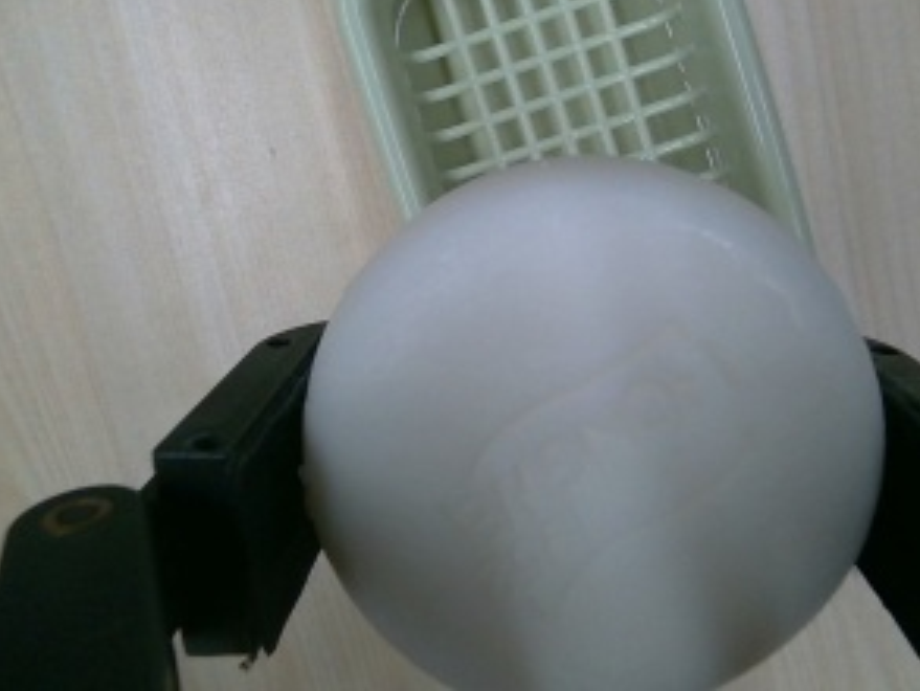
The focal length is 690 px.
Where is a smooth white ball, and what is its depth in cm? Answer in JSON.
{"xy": [591, 447], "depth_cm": 6.5}
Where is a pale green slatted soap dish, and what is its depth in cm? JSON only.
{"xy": [544, 45], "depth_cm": 16.2}
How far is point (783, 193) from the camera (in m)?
0.151
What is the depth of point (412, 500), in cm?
6.9
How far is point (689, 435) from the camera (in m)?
0.065
